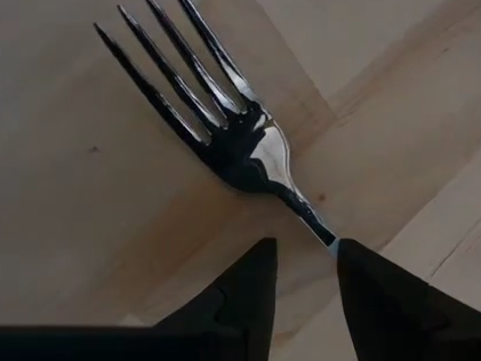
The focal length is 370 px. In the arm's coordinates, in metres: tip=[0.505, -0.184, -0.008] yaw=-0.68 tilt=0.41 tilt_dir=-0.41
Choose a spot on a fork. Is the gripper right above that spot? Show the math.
Fork: at (241, 145)
Going straight down, the gripper lands at: (312, 257)
Offset right in the picture: about -0.023 m
Offset up in the picture: about 0.034 m
Picture right, in the arm's axes = (cos(yaw), sin(yaw)) = (cos(-0.68), sin(-0.68)) = (0.778, -0.629)
Picture up, in the arm's axes = (-sin(yaw), cos(yaw)) = (0.629, 0.778)
Move = offset right * picture right + offset up * picture up = -0.023 * (0.778, -0.629) + 0.034 * (0.629, 0.778) = (0.003, 0.041) m
Goal = tip + move = (0.505, -0.184) + (0.003, 0.041) = (0.508, -0.143) m
Distance to move = sqrt(0.003^2 + 0.041^2) = 0.041 m
Lined up (within 0.02 m)? 0.041 >= 0.02, so no
